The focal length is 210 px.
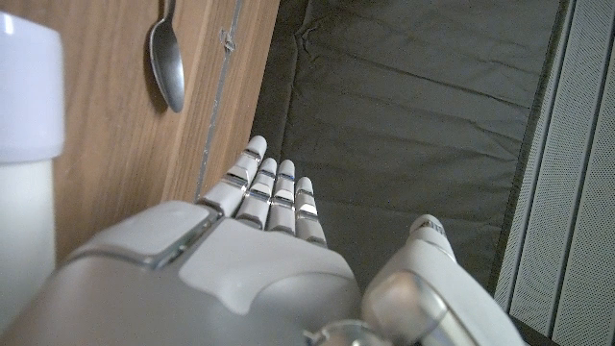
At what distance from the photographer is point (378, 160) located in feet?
2.034

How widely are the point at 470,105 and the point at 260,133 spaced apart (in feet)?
2.068

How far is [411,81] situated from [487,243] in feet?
1.775

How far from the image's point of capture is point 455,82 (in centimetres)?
63.8

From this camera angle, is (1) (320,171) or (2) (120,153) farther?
(1) (320,171)

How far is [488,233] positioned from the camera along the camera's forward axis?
691mm

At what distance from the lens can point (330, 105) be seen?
1.938 feet

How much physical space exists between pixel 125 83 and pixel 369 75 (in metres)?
0.581

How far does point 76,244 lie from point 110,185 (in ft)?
0.125

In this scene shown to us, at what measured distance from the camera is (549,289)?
3.698ft

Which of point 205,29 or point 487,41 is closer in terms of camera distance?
point 205,29

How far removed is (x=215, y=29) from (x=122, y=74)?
14.8 centimetres

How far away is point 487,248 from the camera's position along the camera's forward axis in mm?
695

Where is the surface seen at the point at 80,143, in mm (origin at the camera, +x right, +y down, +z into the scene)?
(-134, -20, 124)

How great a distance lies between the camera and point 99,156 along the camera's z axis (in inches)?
5.44

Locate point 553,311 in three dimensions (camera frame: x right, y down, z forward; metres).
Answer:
(1.235, 0.620, 1.091)

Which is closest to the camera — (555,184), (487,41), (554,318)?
(487,41)

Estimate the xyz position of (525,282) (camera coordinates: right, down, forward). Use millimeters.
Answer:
(1227, 538, 1224)

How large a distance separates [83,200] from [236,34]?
0.284 m

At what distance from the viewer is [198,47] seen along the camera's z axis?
8.80 inches

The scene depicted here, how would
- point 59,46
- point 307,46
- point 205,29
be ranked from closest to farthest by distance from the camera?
point 59,46 < point 205,29 < point 307,46

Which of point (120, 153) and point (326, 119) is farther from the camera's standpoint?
point (326, 119)

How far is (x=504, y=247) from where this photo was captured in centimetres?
69.6
